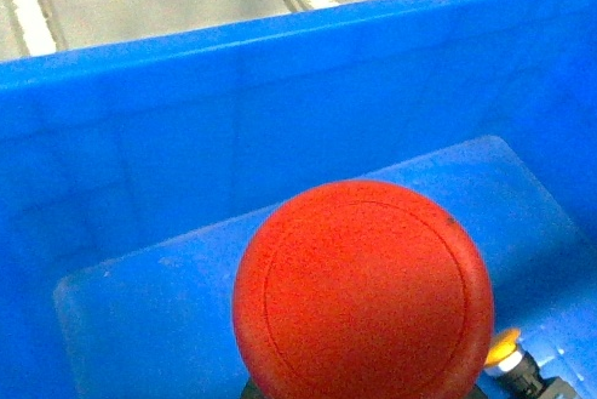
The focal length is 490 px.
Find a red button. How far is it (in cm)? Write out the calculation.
Location: (363, 307)
Edges: (233, 310), (493, 310)
Apparent span = 493 − 233 = 260 px
Physical span ≈ 3.6 cm
Depth = focal length × physical span / apparent span = 490 × 3.6 / 260 = 6.8 cm
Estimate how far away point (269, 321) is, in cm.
6.5
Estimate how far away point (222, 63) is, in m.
0.230
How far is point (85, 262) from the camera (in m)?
0.318
